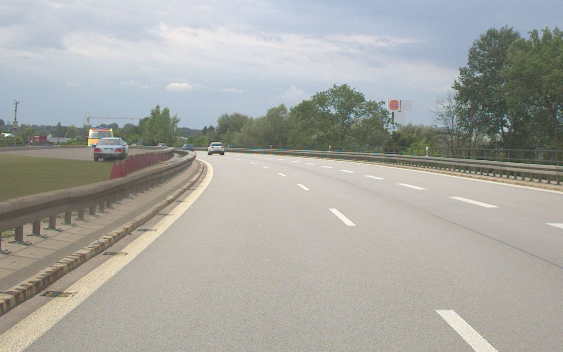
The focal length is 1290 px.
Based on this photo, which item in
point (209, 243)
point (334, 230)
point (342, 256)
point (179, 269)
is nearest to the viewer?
point (179, 269)

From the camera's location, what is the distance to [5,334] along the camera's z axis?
10.0m

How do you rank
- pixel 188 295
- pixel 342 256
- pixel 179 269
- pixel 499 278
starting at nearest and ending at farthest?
pixel 188 295
pixel 499 278
pixel 179 269
pixel 342 256

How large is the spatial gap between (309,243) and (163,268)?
4026 millimetres

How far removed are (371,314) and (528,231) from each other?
420 inches

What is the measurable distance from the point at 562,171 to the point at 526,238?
85.6 feet

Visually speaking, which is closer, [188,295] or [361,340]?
[361,340]

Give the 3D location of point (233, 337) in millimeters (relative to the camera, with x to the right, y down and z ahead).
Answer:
(-362, 1225, 9824)

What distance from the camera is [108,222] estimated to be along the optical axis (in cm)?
2107

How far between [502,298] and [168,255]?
6016 mm

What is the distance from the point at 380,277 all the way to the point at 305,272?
3.09 feet

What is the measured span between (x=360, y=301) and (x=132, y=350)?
10.8 ft

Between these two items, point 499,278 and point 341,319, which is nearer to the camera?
point 341,319

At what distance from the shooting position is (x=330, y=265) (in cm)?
1561

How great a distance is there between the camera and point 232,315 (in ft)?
36.6

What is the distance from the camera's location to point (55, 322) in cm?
1070

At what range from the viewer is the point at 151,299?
12.2m

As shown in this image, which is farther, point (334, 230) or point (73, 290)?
point (334, 230)

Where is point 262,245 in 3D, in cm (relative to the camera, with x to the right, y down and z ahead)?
(-27, 100, 1858)

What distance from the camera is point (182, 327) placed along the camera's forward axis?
10430 mm

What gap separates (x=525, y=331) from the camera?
33.5 feet

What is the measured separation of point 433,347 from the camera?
9.46 metres

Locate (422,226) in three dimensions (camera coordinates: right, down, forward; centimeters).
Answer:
(246, 87, 2259)
